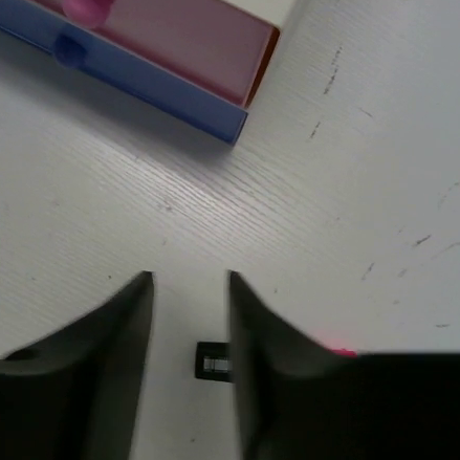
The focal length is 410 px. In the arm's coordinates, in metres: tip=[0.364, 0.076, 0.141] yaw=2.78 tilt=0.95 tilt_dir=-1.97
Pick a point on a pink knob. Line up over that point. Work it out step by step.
Pink knob: at (86, 1)
Where the gripper would land: (188, 272)
Offset right in the image ≈ -0.040 m
Offset up in the image ≈ 0.106 m
Image right, in the arm's axes = (cos(yaw), sin(yaw)) = (cos(2.78), sin(2.78)) = (-0.935, 0.354)
Image up, in the arm's axes = (-sin(yaw), cos(yaw)) = (-0.354, -0.935)
Move = offset right × image right + offset up × image up = -0.040 × (-0.935, 0.354) + 0.106 × (-0.354, -0.935) = (0.000, -0.113) m
Goal = tip + move = (0.364, 0.076) + (0.000, -0.113) = (0.364, -0.037) m
Length of the move = √(0.000² + (-0.113)²) = 0.113 m
Lined up before moving (within 0.02 m)? 0.113 ≥ 0.02, so no
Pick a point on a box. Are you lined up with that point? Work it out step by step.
Box: at (191, 45)
Where the gripper would land: (188, 272)
Offset right in the image ≈ 0.000 m
Offset up in the image ≈ 0.094 m
Image right, in the arm's axes = (cos(yaw), sin(yaw)) = (cos(2.78), sin(2.78)) = (-0.935, 0.354)
Image up, in the arm's axes = (-sin(yaw), cos(yaw)) = (-0.354, -0.935)
Move = offset right × image right + offset up × image up = 0.000 × (-0.935, 0.354) + 0.094 × (-0.354, -0.935) = (-0.033, -0.088) m
Goal = tip + move = (0.364, 0.076) + (-0.033, -0.088) = (0.331, -0.012) m
Length of the move = √((-0.033)² + (-0.088)²) = 0.094 m
Lined up (within 0.02 m)? 0.094 ≥ 0.02, so no
